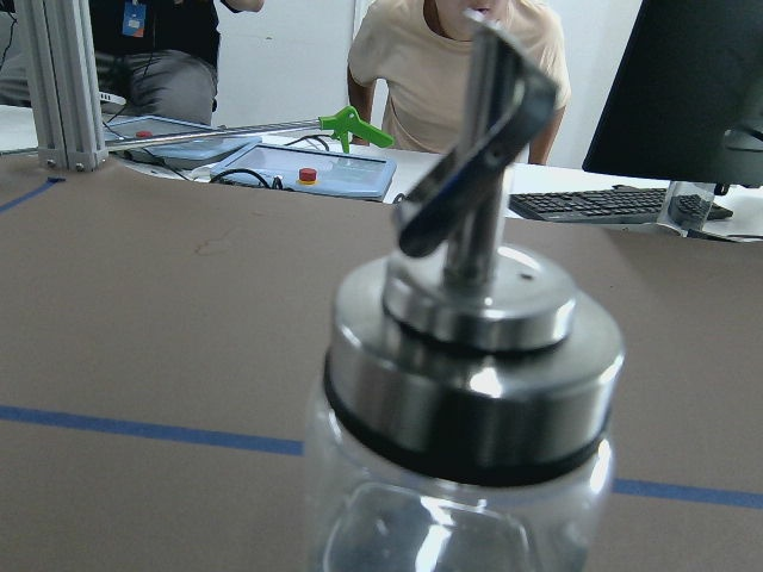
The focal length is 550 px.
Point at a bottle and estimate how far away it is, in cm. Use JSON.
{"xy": [459, 455], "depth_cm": 8.3}
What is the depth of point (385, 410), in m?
0.085
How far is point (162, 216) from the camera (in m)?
0.540
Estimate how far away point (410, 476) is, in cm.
8.8
